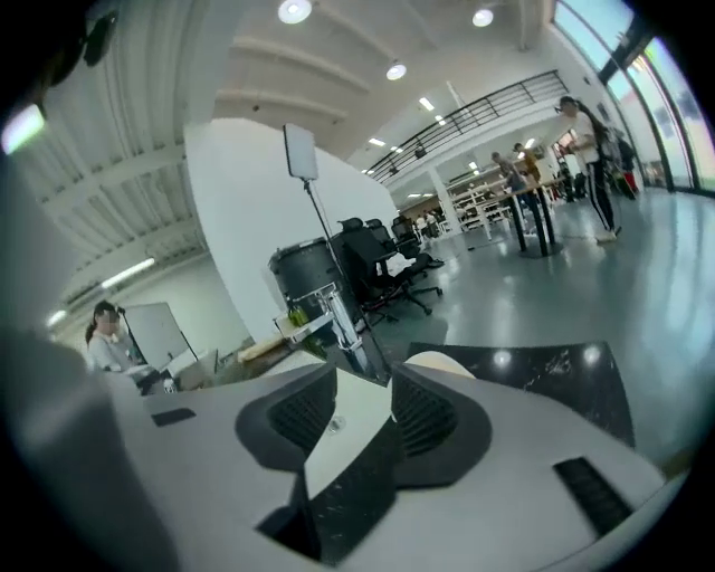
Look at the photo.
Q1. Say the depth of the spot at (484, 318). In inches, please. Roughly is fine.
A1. 43 in.

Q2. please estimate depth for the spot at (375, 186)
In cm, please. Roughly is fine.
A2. The spot at (375, 186) sits about 409 cm away.

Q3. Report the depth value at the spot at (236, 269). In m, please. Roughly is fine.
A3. 1.14 m or so.

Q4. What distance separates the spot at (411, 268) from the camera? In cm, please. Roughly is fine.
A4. The depth is 146 cm.

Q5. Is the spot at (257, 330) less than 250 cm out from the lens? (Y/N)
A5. Y

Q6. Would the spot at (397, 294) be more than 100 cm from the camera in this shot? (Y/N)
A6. Y

